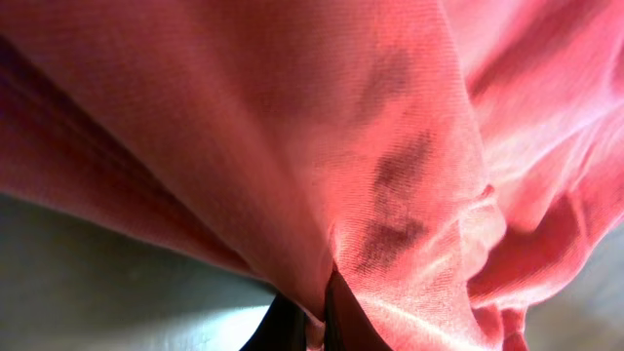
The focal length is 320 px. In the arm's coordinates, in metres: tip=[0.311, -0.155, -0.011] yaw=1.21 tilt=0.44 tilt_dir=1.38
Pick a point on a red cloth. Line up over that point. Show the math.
Red cloth: pixel (285, 136)
Spot straight below the gripper: (307, 282)
Offset right in the image ≈ -0.006 m
Offset up in the image ≈ 0.047 m
Image right, in the arm's axes = (cos(yaw), sin(yaw)) = (cos(1.21), sin(1.21)) = (0.353, 0.936)
Image up, in the arm's axes = (-sin(yaw), cos(yaw)) = (-0.936, 0.353)
Move = offset right × image right + offset up × image up = -0.006 × (0.353, 0.936) + 0.047 × (-0.936, 0.353) = (-0.046, 0.011) m
New position = tip + move = (0.311, -0.155) + (-0.046, 0.011) = (0.265, -0.144) m
Distance to move = √((-0.046)² + 0.011²) = 0.047 m
Lined up before the move (within 0.02 m)? 0.047 ≥ 0.02, so no
